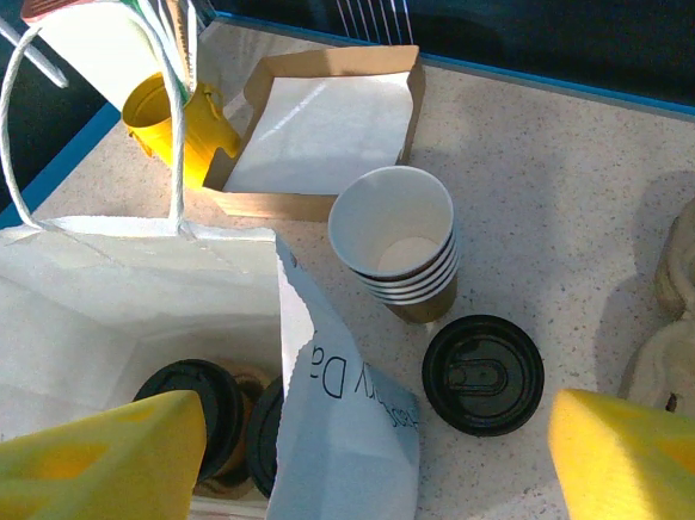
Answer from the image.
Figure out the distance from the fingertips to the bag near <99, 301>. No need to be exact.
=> roughly 28 cm
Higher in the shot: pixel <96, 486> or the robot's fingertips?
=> The robot's fingertips.
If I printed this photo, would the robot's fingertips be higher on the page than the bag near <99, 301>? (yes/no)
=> No.
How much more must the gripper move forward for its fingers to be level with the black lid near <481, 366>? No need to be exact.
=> Roughly 22 cm.
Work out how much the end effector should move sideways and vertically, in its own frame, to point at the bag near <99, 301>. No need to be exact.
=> Left: 18 cm, down: 10 cm.
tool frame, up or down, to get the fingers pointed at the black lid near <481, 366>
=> Down.
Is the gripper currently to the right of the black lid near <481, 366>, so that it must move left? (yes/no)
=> no
